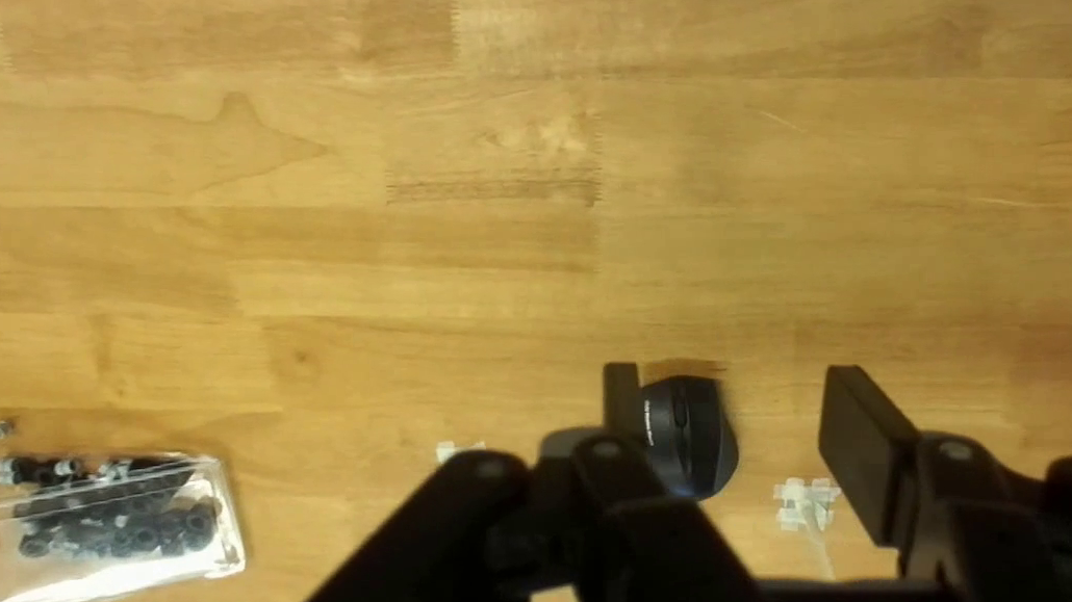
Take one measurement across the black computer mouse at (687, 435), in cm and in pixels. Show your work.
Physical span: about 8.9 cm
Endpoints: (669, 378), (707, 497)
Apparent span = sqrt((707 - 669)^2 + (497 - 378)^2) = 125 px
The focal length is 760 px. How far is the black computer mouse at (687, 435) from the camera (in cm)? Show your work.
Depth = focal length * physical span / apparent span = 760 * 8.9 / 125 = 54.1 cm
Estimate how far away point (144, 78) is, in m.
0.459
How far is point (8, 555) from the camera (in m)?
0.562
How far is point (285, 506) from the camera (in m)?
0.593
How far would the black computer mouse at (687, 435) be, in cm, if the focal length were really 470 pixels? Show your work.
Depth = focal length * physical span / apparent span = 470 * 8.9 / 125 = 33.5 cm
